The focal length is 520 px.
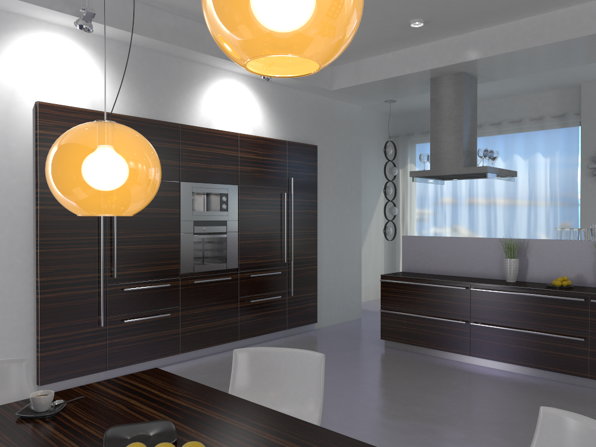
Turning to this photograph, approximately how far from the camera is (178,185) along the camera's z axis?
17.5ft

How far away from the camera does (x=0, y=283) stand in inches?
165

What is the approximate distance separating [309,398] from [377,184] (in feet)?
24.0

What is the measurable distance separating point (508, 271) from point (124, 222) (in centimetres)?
389

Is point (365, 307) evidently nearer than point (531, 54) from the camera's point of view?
No

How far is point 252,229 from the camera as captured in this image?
241 inches

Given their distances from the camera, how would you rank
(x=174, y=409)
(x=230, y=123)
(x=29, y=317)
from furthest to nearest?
(x=230, y=123) → (x=29, y=317) → (x=174, y=409)

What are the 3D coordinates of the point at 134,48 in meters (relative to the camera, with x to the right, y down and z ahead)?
(-1.60, -1.71, 5.03)

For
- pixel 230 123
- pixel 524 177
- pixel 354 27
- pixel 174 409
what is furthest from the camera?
pixel 524 177

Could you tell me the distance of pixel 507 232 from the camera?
8.42m

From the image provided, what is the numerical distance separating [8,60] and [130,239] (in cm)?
183

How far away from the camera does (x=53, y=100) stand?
448cm

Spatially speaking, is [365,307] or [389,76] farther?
[365,307]

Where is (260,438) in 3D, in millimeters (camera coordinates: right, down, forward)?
(-125, 719, 1725)

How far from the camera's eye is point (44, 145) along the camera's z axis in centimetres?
436

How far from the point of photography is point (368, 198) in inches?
372

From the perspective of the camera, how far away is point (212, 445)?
5.49 ft

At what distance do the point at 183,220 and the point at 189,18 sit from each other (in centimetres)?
203

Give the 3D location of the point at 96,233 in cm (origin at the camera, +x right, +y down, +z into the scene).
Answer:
(-183, 9, 471)

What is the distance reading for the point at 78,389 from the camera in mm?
2224

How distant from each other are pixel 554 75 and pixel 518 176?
175 centimetres

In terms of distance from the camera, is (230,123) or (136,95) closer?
(136,95)

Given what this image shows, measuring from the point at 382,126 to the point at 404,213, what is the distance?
67.5 inches
